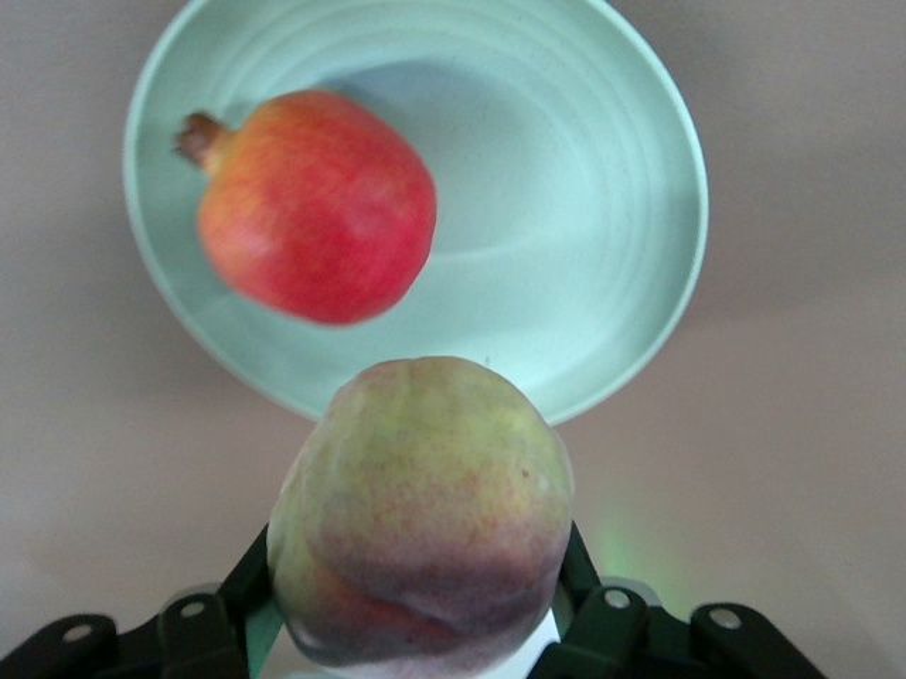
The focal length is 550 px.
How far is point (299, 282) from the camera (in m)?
0.170
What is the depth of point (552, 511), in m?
0.114
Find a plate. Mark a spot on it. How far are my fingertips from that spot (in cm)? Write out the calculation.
Where the fingertips would meet: at (420, 541), depth ≈ 16.4 cm
Plate: at (545, 119), depth ≈ 19.7 cm
Forward = object depth - fingertip depth = 19.7 - 16.4 = 3.3 cm
Right of the fingertips ≈ 4.3 cm
Down from the fingertips ≈ -14.0 cm
Total distance = √(forward² + right² + down²) = √(3.3² + 4.3² + (-14.0)²) = 15.0 cm
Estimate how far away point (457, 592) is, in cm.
10.2
